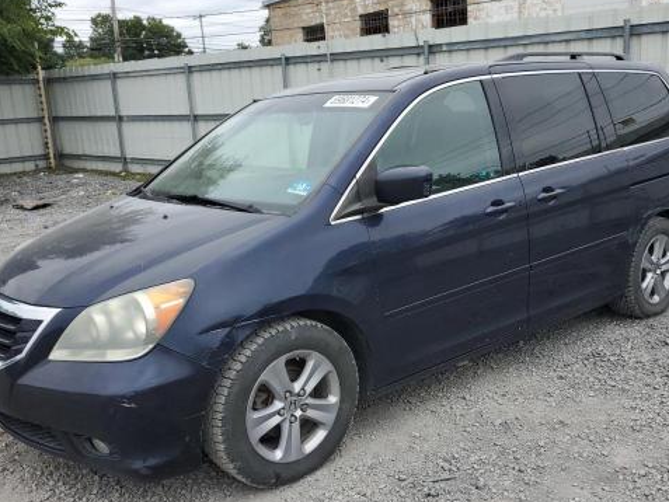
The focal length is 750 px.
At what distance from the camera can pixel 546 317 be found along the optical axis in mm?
4339

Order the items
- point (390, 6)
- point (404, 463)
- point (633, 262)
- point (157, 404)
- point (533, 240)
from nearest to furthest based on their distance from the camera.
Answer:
point (157, 404) → point (404, 463) → point (533, 240) → point (633, 262) → point (390, 6)

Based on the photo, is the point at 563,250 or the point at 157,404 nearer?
the point at 157,404

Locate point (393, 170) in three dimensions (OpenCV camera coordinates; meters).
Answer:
(0.27, -0.37, 3.44)

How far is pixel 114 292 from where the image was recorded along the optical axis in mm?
3011

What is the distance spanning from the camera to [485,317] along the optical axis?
13.0 ft

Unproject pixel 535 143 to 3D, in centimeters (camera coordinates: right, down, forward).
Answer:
(114, -61, 427)

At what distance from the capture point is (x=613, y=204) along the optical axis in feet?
15.1

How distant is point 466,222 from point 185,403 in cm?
169

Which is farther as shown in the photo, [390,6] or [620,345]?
[390,6]

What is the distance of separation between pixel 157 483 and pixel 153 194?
162cm

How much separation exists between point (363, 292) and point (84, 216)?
168 cm

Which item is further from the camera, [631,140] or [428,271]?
[631,140]

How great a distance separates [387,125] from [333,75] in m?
8.43

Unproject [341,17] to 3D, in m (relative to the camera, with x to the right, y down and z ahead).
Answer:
(0.23, -7.39, 24.02)

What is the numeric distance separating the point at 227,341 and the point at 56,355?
26.4 inches

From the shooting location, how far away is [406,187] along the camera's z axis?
3.40 meters

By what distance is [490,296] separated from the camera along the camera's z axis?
394 centimetres

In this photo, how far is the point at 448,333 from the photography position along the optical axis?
3.79m

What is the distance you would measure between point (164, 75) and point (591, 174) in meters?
11.7

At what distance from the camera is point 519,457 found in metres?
3.43

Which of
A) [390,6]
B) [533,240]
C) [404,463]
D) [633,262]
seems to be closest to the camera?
[404,463]

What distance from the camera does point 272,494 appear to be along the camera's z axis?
3239mm
